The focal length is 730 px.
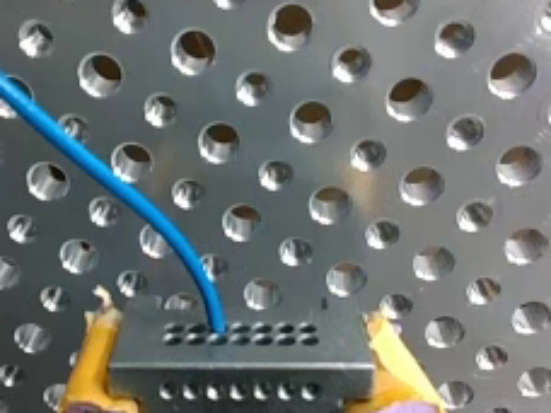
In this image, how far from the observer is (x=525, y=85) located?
0.498 ft

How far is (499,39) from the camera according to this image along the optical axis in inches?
5.81

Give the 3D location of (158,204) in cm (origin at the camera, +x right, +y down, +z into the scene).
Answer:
(-2.7, -0.1, 16.3)

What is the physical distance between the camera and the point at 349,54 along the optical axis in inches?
6.15

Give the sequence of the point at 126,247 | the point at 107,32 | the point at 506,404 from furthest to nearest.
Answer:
the point at 506,404
the point at 126,247
the point at 107,32

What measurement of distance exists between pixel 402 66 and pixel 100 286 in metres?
0.086

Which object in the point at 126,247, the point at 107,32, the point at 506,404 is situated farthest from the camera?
the point at 506,404

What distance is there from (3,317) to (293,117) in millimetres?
88

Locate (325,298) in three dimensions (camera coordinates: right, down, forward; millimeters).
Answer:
(12, 22, 175)

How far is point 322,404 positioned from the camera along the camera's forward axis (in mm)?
103

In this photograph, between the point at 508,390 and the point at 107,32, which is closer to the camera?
the point at 107,32

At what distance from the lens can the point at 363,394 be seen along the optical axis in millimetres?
102

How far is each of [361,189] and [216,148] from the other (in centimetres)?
3.3

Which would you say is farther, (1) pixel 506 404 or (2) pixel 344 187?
(1) pixel 506 404

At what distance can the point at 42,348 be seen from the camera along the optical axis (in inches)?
7.18

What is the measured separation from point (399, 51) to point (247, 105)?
3.2cm

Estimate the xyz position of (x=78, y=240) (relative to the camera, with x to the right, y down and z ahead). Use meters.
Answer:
(-0.046, 0.008, 0.168)

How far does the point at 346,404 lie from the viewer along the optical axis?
103mm

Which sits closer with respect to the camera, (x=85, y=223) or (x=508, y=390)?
(x=85, y=223)

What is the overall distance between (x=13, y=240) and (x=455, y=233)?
0.334 ft

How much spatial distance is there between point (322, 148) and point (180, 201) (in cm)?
3.4

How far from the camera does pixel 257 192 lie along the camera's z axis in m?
0.162

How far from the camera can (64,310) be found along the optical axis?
0.176 m
